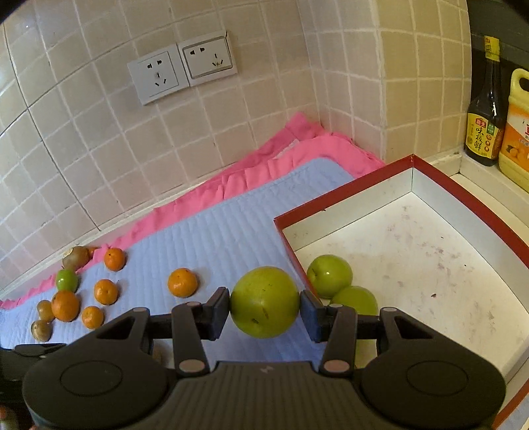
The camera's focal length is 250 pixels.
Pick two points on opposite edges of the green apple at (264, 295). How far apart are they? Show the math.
True size ≈ 4.1 cm
Endpoints: (264, 266), (264, 338)
Apparent size = 338 - 266 = 72 px
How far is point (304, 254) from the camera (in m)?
0.317
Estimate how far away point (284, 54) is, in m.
0.368
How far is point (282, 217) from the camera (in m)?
0.288
